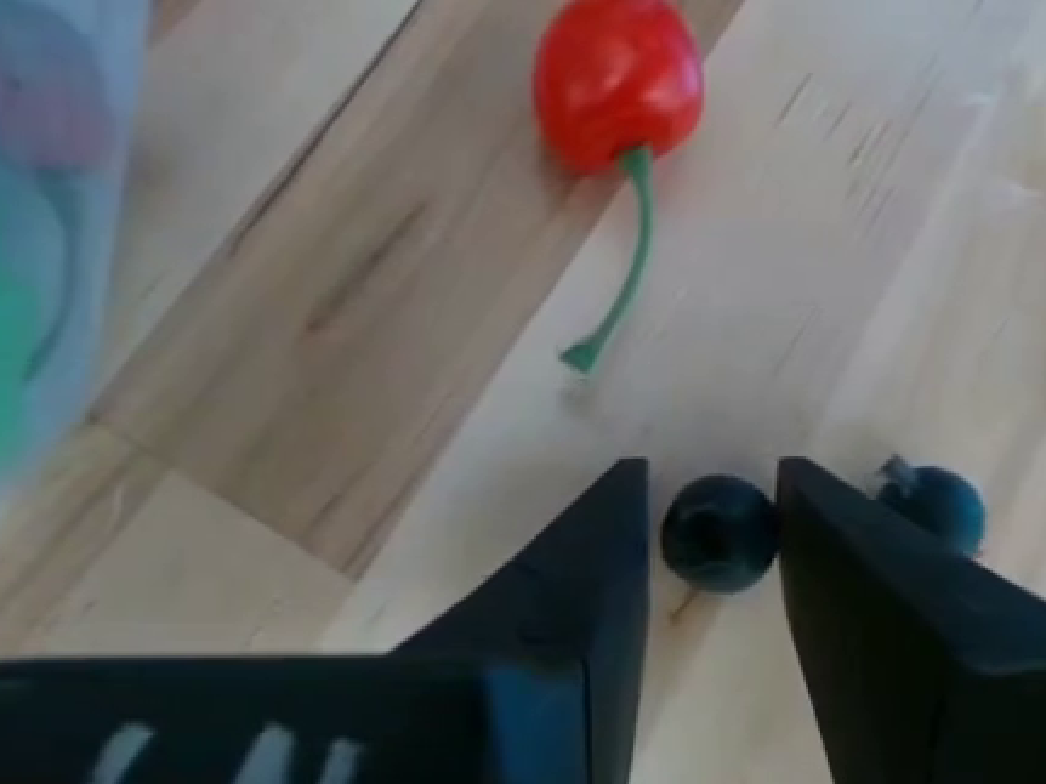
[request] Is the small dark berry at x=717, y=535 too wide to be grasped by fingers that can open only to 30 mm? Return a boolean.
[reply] false
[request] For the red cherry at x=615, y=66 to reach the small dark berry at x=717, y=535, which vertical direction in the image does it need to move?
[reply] down
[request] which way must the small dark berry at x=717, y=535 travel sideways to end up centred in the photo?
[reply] left
